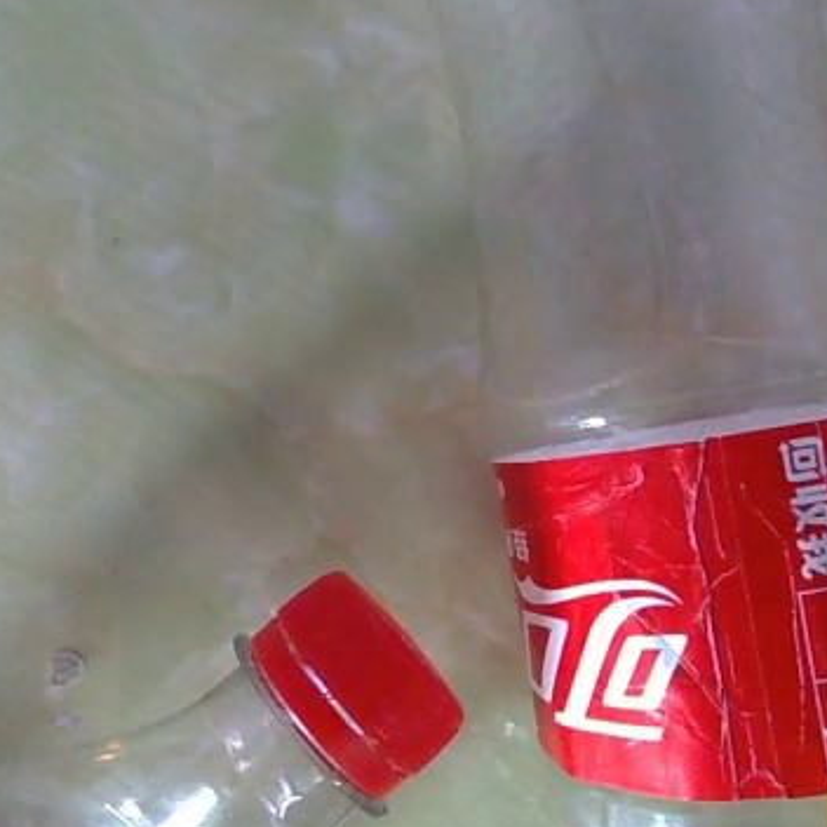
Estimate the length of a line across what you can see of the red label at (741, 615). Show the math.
True span ≈ 4.6 cm
Edges: (709, 424), (772, 797)
Span in pixels = √((772 - 709)² + (797 - 424)²) = 378 px
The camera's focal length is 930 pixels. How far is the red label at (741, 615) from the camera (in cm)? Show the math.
Distance = focal length · true span / span in pixels = 930 · 4.6 / 378 = 11.3 cm
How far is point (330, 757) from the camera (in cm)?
12.8
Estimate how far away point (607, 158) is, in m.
0.173
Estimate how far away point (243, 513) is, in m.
0.163
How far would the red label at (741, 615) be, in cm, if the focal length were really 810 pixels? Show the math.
Distance = focal length · true span / span in pixels = 810 · 4.6 / 378 = 9.9 cm
